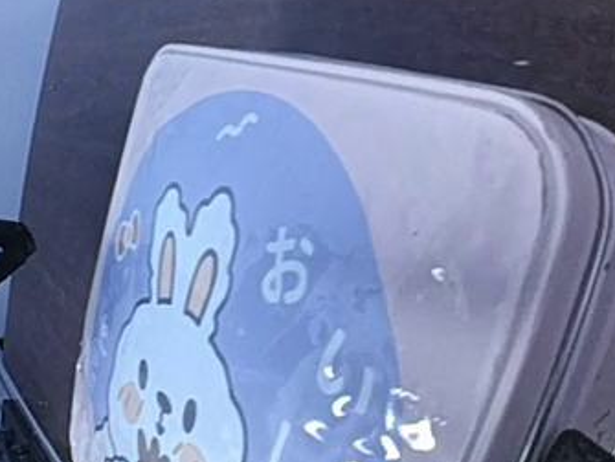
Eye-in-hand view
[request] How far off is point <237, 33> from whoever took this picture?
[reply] roughly 28.3 cm
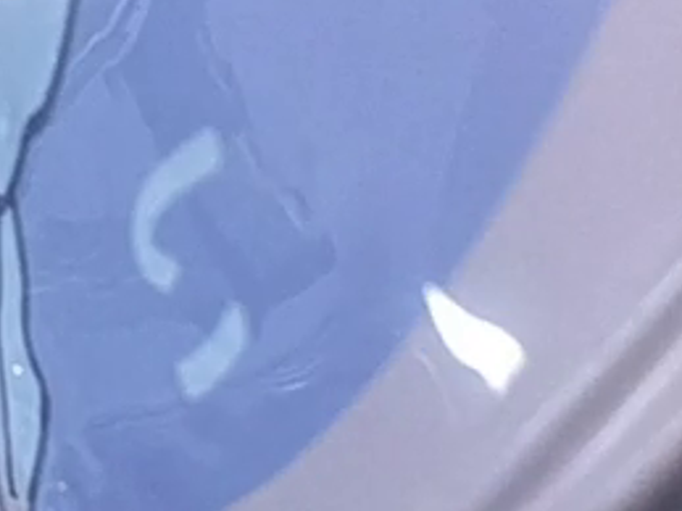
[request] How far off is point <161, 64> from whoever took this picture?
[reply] roughly 4.9 cm
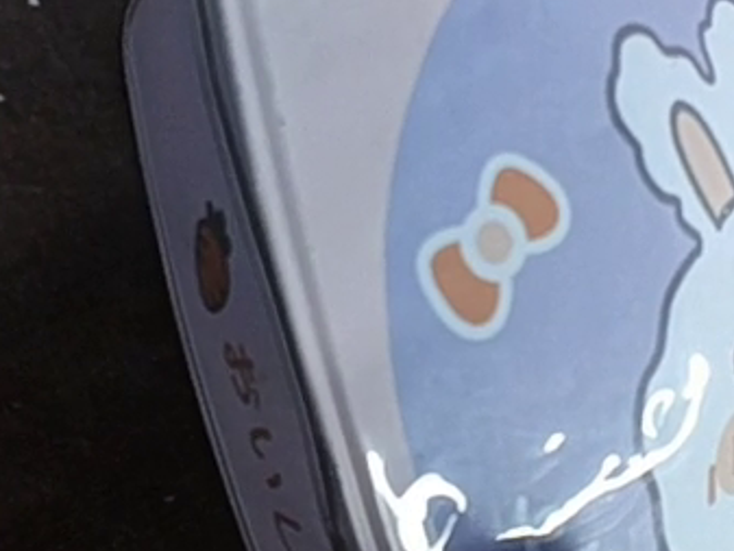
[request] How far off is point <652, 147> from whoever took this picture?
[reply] roughly 10.4 cm
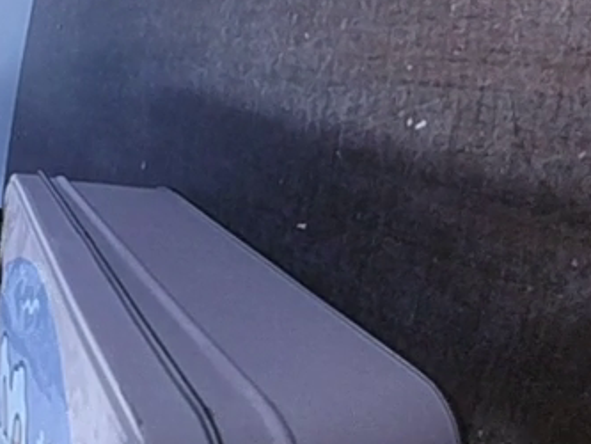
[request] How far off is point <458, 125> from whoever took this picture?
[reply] roughly 12.8 cm
